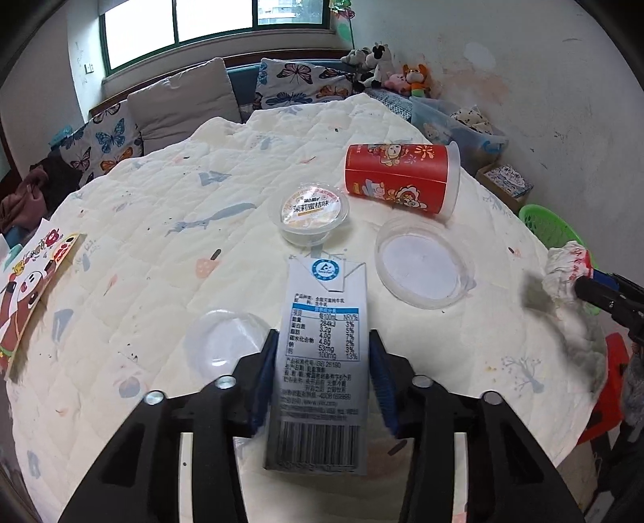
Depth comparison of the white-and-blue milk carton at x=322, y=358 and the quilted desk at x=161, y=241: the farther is the quilted desk.
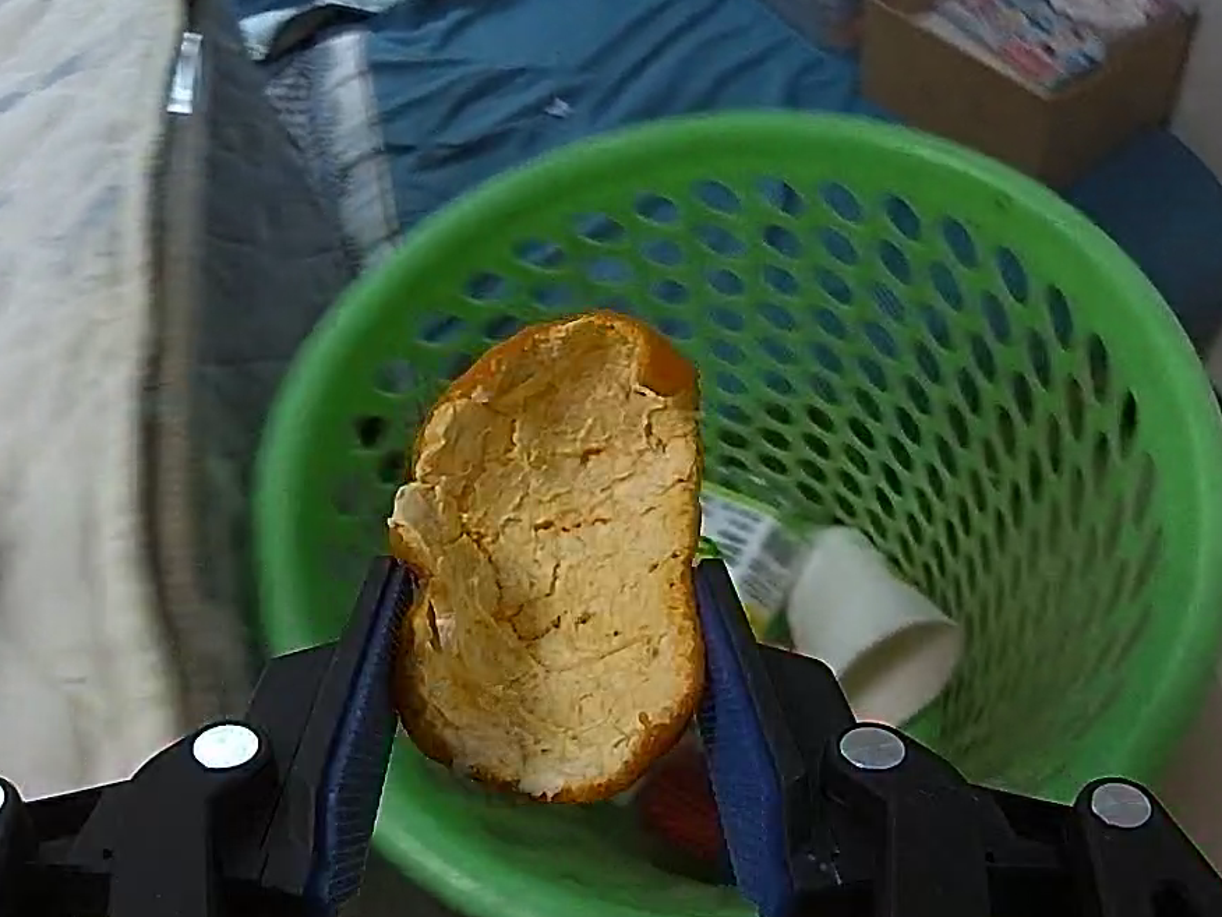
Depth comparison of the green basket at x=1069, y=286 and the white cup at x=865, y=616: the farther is the white cup.
